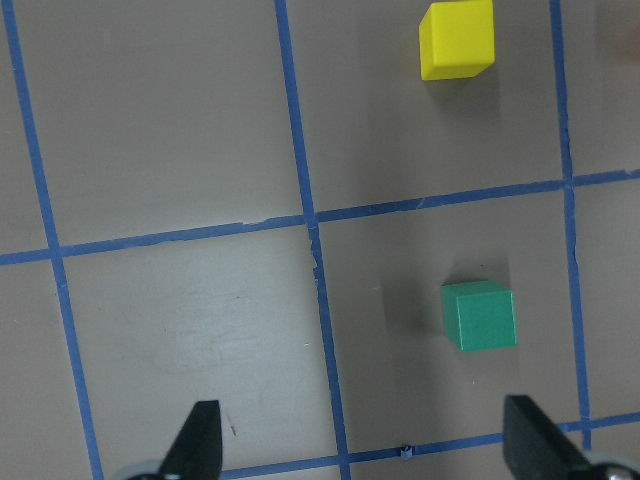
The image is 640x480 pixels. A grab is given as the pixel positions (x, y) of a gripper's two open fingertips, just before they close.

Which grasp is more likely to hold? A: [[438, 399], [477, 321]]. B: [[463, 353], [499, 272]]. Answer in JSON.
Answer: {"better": "B", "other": "finger_hits_object"}

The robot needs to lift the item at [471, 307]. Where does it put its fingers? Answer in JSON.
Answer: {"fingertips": [[426, 316], [523, 307]]}

